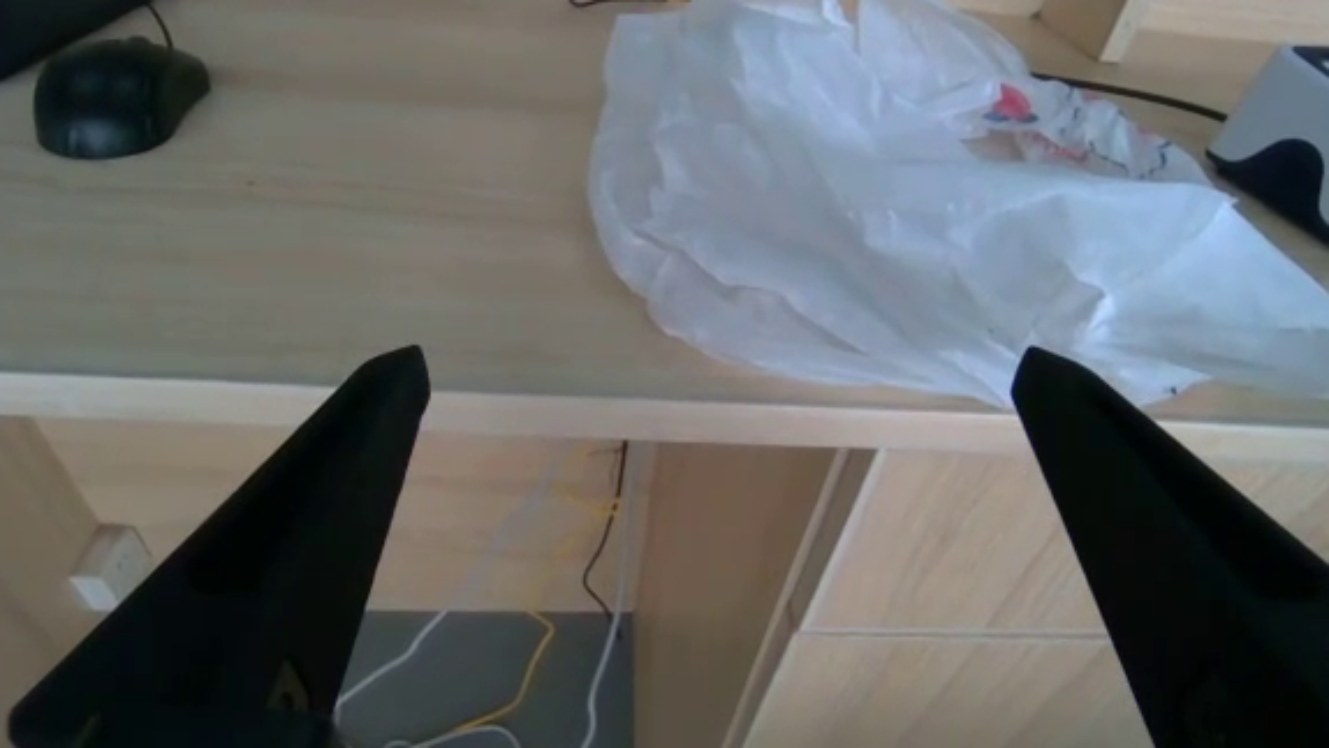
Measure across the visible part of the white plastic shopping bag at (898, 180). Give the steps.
Physical size: about 25.2 cm
Endpoints: (596, 141), (1251, 227)
Apparent size = sqrt((1251 - 596)^2 + (227 - 141)^2) = 661 px
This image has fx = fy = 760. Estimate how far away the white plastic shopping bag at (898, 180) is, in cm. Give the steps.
Depth = focal length * physical size / apparent size = 760 * 25.2 / 661 = 29.0 cm
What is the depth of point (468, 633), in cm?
119.5
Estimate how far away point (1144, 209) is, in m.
0.21
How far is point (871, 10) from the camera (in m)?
0.37
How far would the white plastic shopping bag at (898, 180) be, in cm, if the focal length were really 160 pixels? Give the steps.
Depth = focal length * physical size / apparent size = 160 * 25.2 / 661 = 6.1 cm
